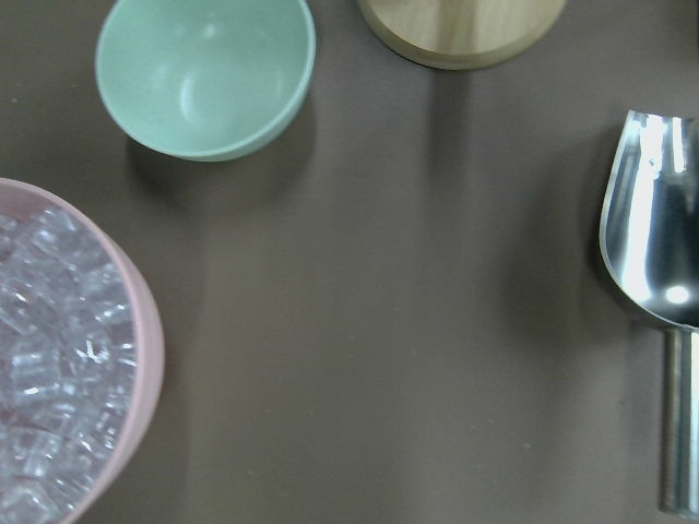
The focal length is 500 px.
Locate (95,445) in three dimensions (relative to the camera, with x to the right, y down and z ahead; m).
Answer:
(-0.139, 0.101, 0.275)

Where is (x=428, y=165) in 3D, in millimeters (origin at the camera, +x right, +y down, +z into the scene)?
(52, -64, 340)

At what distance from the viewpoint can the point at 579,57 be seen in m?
0.344

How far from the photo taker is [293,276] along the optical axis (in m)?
0.336

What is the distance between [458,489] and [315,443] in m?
0.092

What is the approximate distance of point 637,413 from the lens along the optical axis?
0.305 metres

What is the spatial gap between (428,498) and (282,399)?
109 millimetres

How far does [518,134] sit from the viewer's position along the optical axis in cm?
33.8

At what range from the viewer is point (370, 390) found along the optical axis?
0.321 meters

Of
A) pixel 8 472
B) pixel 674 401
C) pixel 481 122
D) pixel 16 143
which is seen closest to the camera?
pixel 674 401

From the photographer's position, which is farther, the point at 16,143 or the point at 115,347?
the point at 16,143

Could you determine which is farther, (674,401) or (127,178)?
(127,178)

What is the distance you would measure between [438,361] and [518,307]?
0.201ft

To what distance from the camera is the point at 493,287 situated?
324mm

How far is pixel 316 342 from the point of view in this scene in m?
0.328

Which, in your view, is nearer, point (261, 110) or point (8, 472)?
point (8, 472)

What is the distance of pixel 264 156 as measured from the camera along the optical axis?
0.351 meters

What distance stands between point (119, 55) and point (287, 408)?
249 mm

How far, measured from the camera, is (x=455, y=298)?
325 millimetres

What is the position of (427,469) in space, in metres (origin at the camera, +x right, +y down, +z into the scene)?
(0.047, 0.129, 0.310)

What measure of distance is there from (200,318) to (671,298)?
286mm

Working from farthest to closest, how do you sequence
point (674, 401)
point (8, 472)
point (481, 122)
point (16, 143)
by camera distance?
point (16, 143), point (481, 122), point (8, 472), point (674, 401)

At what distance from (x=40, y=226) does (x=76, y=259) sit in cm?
3.0
